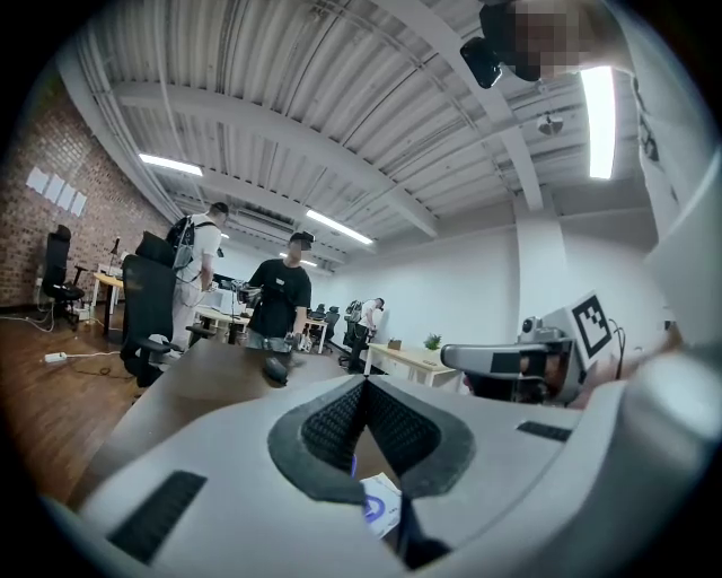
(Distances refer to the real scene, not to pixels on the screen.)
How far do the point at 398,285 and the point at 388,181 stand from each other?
1858 millimetres

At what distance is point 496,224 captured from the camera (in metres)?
1.898

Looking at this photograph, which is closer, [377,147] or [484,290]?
[377,147]

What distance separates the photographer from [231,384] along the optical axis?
0.454 m

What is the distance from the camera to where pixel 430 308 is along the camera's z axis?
2601 millimetres

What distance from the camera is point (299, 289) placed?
1.252m

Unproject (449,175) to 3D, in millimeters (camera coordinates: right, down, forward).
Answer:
(1097, -1448, 1773)

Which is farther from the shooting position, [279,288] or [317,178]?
[317,178]

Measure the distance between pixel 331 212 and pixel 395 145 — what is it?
1.945m

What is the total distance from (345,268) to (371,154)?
3.529 m

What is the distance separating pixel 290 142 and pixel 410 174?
1.481m

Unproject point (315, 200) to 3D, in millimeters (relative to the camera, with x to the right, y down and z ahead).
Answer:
(-873, -1669, 2889)

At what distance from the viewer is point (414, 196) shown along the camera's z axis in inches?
91.02

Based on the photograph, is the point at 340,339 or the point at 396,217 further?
the point at 340,339

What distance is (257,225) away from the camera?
11.322ft

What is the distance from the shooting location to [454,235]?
2.437m

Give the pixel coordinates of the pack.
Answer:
(378, 505)

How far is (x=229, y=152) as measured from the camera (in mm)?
1771
